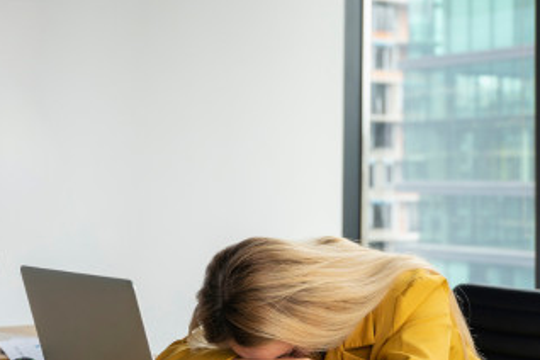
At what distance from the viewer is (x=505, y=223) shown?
357cm

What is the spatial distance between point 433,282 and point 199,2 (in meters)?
2.64

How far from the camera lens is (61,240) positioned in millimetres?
3941

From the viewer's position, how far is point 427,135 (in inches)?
156

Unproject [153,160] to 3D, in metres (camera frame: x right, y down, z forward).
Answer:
(-0.49, -0.08, 4.17)

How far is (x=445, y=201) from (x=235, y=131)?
1.02 meters

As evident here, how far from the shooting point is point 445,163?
385 centimetres

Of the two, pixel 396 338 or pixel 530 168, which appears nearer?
pixel 396 338

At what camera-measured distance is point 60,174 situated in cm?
395

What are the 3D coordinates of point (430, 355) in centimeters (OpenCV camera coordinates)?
(29, 32, 180)

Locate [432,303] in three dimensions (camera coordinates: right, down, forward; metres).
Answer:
(0.31, 0.23, 1.89)

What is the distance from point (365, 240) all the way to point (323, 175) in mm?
361

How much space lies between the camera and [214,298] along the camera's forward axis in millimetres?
1862

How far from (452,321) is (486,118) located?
67.4 inches

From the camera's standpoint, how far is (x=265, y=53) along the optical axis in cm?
446

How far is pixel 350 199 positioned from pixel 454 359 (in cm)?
261

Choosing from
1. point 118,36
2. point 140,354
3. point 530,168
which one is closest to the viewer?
point 140,354

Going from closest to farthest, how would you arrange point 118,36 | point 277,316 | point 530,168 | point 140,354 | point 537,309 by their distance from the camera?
point 140,354
point 277,316
point 537,309
point 530,168
point 118,36

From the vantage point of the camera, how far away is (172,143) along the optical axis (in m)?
4.22

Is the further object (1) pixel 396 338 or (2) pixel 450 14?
(2) pixel 450 14

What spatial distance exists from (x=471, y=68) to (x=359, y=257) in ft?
6.35

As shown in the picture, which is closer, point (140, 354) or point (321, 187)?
point (140, 354)

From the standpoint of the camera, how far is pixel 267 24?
4462 millimetres
